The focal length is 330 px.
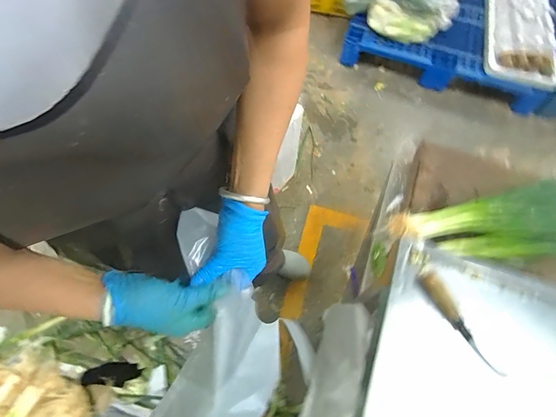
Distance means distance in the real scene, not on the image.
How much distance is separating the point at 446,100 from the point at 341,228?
1109 mm

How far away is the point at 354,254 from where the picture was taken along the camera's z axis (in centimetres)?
137.1

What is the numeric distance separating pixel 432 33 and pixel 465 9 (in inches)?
15.49

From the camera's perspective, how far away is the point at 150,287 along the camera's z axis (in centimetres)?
37.1

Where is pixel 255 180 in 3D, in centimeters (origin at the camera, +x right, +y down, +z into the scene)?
(-2.7, -3.4, 39.8)

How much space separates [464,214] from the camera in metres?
0.79

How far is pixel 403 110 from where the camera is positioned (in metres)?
1.79

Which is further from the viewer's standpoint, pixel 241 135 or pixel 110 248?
pixel 110 248

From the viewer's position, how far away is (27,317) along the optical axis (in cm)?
118.1

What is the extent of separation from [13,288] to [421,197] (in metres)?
0.85

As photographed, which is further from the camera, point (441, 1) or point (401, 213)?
point (441, 1)

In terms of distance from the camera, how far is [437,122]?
171.5 centimetres

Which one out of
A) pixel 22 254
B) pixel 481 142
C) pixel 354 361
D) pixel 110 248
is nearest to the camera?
pixel 22 254

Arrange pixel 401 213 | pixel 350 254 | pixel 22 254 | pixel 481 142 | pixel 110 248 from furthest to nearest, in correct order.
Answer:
pixel 481 142
pixel 350 254
pixel 401 213
pixel 110 248
pixel 22 254

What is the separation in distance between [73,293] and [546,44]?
7.713 feet

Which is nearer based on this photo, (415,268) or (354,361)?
(415,268)

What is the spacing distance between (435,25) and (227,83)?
1.93 meters

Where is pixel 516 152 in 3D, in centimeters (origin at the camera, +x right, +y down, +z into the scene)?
(125.3, -29.5, 172.9)

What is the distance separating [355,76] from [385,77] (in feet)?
0.60

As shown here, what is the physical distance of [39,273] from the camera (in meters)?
0.34

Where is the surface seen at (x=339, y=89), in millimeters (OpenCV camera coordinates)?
(350, -680, 1877)

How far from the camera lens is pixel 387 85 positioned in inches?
74.59

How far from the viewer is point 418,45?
73.04 inches
